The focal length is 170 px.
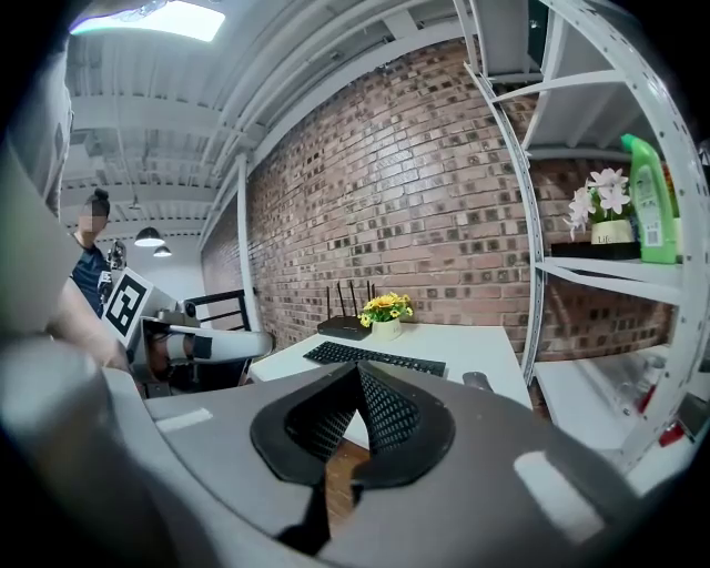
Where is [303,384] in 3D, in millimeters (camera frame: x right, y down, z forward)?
(-27, 53, 74)

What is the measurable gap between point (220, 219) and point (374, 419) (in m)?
3.555

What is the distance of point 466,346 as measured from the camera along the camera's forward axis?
481 millimetres

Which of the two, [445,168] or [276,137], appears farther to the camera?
[276,137]

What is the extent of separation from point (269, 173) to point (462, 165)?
1627mm

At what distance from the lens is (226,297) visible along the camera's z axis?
4.848 ft

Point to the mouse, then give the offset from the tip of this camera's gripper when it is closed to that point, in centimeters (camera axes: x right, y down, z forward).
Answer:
[477,383], offset (27.7, 18.1, 18.7)

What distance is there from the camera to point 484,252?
1.856ft

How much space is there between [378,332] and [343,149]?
3.425 ft

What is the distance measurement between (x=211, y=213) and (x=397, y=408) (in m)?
3.797

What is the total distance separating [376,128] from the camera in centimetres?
73.1

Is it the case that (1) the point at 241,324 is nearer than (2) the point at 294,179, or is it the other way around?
(2) the point at 294,179

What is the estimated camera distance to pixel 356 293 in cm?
94.5

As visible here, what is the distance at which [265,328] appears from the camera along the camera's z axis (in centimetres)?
172.7

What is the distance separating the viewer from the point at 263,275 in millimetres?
1590

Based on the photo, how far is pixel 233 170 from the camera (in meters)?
1.538

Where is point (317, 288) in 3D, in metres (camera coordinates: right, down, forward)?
(-0.274, 0.065, 1.128)

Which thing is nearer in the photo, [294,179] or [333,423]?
[333,423]
